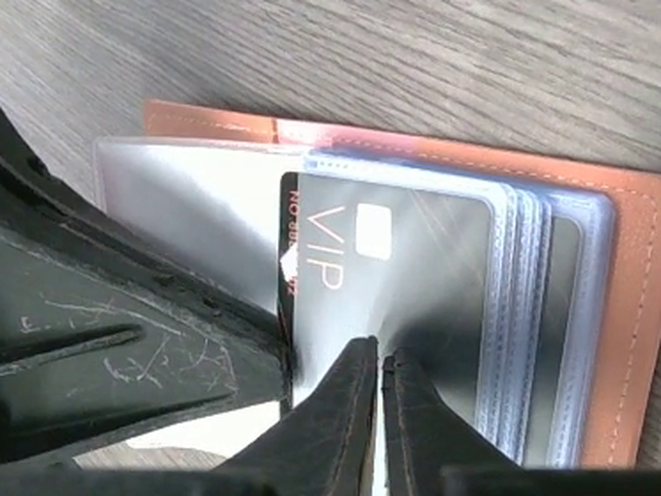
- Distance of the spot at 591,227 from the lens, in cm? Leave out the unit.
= 12.2
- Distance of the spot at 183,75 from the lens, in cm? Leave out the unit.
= 21.2
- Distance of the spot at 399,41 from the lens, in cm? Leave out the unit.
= 15.1
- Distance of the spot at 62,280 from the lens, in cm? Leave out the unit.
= 15.5
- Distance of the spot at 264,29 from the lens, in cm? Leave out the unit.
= 18.2
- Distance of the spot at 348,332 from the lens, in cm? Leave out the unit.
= 16.1
